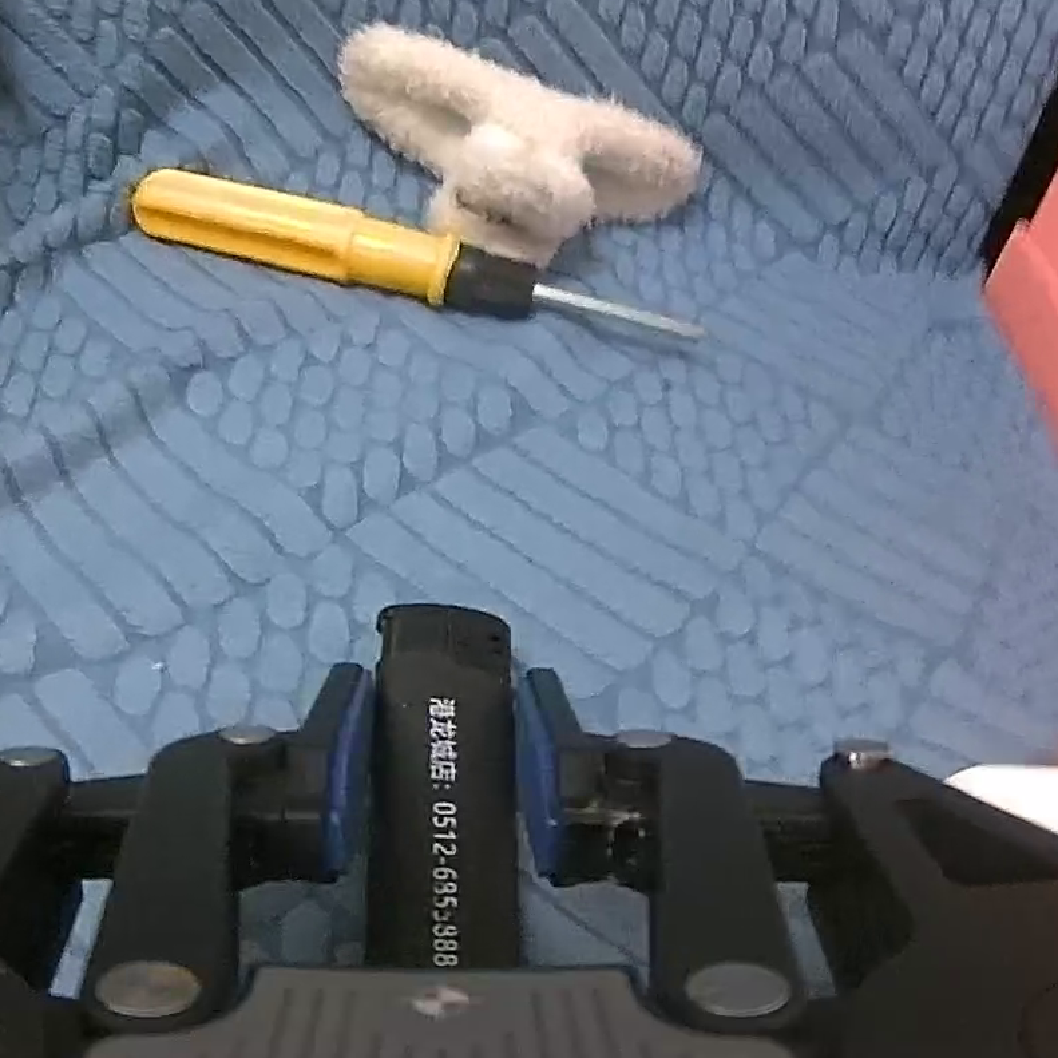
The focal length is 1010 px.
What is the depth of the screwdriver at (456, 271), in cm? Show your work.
Actual size ≈ 16.9 cm
Edges: (132, 193), (704, 332)
Size in the image = √((704 − 132)² + (332 − 193)²) = 589 px
Depth = focal length × actual size / size in the image = 1010 × 16.9 / 589 = 29.0 cm
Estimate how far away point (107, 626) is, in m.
0.20
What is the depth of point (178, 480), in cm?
22.6
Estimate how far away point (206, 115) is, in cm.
30.1
